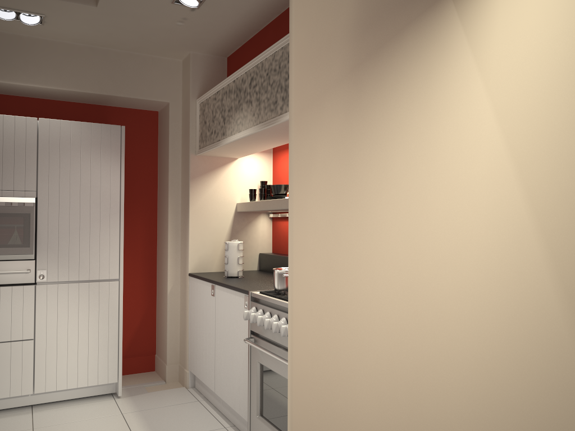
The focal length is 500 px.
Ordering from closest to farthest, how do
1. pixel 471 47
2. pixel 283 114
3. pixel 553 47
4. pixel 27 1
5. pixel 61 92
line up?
pixel 553 47 < pixel 471 47 < pixel 283 114 < pixel 27 1 < pixel 61 92

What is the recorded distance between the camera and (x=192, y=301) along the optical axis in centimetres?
435

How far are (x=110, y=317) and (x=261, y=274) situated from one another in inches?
50.8

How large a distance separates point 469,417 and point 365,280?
9 cm

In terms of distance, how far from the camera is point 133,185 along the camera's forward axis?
4.91 metres

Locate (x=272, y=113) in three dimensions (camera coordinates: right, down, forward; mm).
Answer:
(-94, -624, 3138)

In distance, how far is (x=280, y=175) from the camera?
4.70 metres

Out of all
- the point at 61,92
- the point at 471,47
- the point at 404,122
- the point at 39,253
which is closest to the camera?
the point at 471,47

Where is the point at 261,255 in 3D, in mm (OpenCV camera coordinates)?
(-241, 407, 4703)

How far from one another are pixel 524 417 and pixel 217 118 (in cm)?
401

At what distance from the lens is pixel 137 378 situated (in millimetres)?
4722

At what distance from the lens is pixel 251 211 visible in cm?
443

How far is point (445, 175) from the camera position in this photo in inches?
8.7

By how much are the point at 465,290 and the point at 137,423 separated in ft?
12.7

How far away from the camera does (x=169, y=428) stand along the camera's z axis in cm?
353

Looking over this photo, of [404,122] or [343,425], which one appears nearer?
[404,122]

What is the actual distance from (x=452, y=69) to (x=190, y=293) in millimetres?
4369

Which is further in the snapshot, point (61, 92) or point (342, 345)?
point (61, 92)

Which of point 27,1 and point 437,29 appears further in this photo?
point 27,1

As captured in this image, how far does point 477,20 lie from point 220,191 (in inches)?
175

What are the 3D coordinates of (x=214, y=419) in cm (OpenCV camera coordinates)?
(-54, 153, 369)

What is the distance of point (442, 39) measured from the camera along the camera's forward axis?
225 mm

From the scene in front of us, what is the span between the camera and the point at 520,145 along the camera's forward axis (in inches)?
7.4
